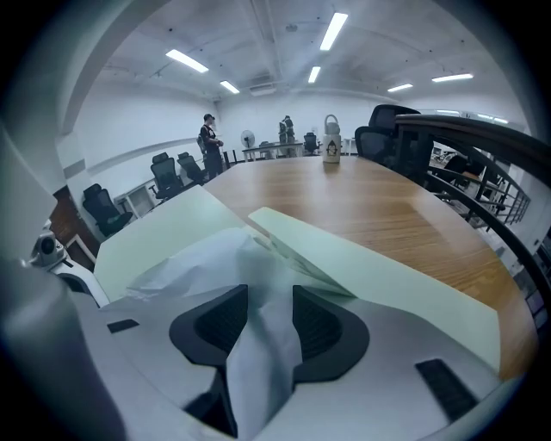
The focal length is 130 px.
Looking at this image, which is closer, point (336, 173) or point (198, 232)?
point (198, 232)

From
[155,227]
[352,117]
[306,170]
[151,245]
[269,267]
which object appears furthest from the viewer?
[352,117]

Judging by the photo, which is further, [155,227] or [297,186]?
[297,186]

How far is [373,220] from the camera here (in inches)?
7.36

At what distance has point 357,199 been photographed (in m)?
0.248

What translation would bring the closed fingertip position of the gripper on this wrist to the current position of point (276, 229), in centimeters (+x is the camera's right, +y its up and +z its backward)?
(1.1, 4.6, -0.4)

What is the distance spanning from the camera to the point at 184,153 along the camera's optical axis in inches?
114.51

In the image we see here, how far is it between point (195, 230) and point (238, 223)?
0.256 ft

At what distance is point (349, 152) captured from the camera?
14.260 feet

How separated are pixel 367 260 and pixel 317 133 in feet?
18.213

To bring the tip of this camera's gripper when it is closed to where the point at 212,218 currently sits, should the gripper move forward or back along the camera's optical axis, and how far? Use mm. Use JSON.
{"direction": "forward", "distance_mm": 120}

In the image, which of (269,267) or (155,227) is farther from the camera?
(155,227)

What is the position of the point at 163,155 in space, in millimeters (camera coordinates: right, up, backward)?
(-2187, 1318, -1981)

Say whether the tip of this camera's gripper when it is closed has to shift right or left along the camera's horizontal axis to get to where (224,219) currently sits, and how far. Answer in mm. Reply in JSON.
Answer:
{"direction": "left", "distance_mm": 79}

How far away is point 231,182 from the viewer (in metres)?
0.455

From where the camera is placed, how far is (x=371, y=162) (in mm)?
527

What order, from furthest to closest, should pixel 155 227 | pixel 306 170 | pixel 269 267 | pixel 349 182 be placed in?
pixel 306 170 → pixel 349 182 → pixel 155 227 → pixel 269 267

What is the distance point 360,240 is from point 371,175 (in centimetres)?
35.9

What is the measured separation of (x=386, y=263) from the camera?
7.0 cm

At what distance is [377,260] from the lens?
0.074 metres

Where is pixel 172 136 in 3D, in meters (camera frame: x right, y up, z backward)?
(-2.650, 2.255, -2.582)

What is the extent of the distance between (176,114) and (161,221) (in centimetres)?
439.2

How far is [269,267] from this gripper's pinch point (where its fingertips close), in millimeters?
19

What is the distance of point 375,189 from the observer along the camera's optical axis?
27.6cm

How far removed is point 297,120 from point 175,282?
5527 mm

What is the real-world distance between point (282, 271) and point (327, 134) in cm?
58.9

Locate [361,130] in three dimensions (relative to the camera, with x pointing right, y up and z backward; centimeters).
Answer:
(54.6, 55.7, -60.8)
